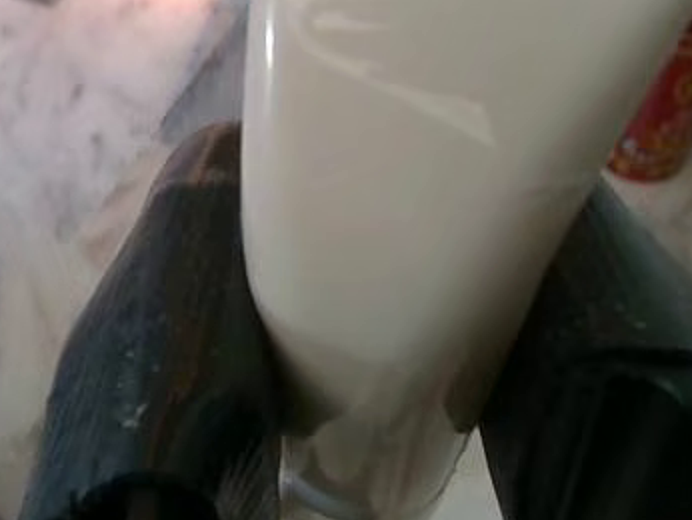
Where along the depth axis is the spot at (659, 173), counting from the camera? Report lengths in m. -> 1.02
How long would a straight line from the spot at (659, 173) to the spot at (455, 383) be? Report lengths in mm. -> 1033
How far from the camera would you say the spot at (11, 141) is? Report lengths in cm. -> 112
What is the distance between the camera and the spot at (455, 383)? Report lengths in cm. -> 7
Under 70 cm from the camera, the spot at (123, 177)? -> no
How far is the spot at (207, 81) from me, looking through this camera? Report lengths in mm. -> 1160
